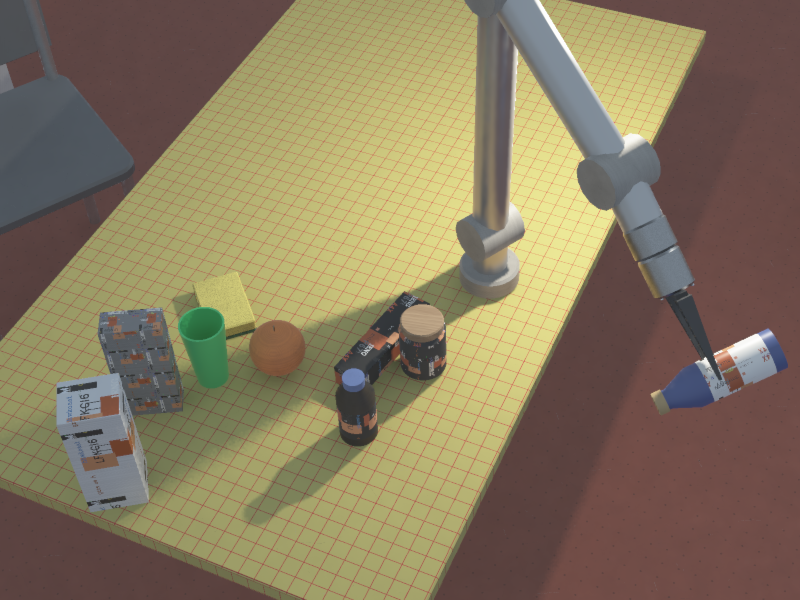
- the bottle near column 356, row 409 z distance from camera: 1.69 m
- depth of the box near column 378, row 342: 1.83 m
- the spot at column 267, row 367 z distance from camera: 1.80 m
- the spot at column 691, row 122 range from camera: 3.45 m
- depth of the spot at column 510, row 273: 1.92 m
